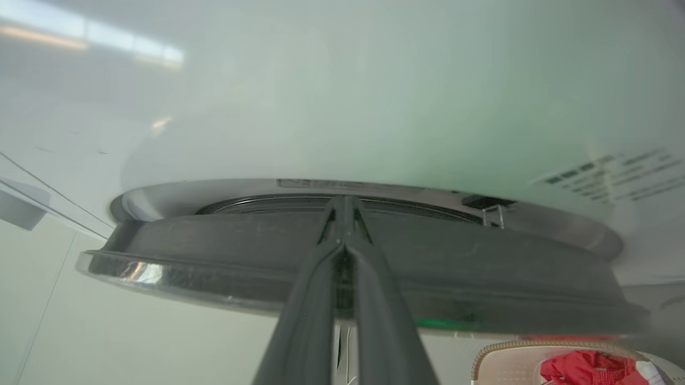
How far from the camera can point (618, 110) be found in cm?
6.5

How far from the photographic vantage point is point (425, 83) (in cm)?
6.3

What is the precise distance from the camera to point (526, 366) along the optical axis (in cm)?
46.5

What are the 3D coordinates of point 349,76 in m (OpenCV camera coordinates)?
(0.002, -0.027, 0.063)

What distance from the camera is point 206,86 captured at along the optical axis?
7.1cm

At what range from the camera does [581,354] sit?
0.406 meters

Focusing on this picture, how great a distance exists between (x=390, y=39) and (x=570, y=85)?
0.144ft

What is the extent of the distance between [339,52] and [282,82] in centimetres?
1.8

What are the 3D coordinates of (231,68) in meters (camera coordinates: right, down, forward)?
(-0.027, -0.030, 0.065)

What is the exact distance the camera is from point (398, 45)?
0.056 metres

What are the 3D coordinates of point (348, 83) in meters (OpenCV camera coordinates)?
(0.002, -0.026, 0.064)

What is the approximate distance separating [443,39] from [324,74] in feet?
0.089

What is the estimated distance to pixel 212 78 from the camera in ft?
0.224

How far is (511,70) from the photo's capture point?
5.8 centimetres

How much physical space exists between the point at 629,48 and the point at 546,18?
0.082 ft

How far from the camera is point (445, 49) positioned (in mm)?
56
